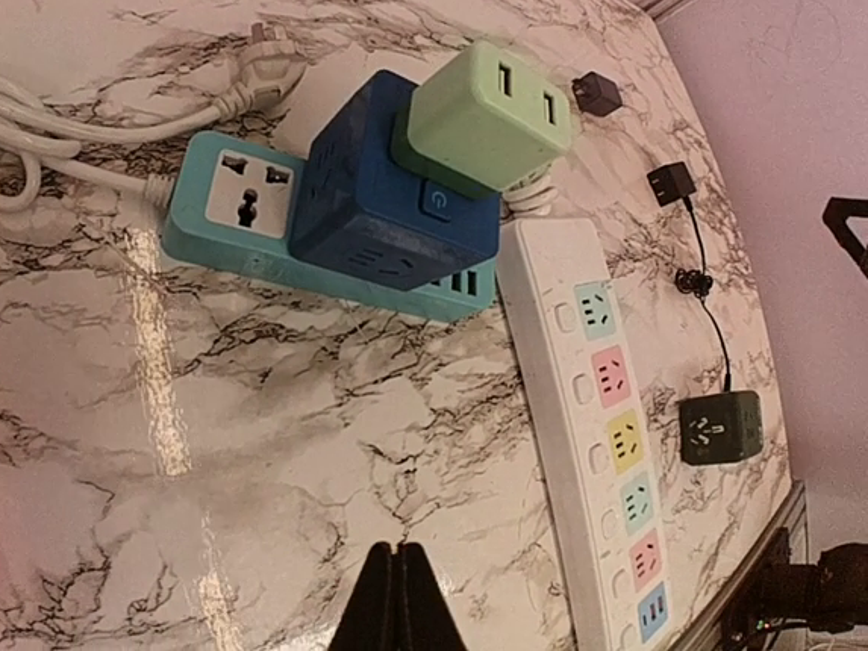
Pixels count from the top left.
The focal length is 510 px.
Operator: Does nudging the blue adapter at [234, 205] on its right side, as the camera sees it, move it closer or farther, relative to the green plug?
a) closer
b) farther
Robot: b)
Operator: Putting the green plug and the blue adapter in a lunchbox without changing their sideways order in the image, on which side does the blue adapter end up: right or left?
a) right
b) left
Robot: b)
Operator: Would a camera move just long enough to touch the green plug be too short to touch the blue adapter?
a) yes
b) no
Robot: a)
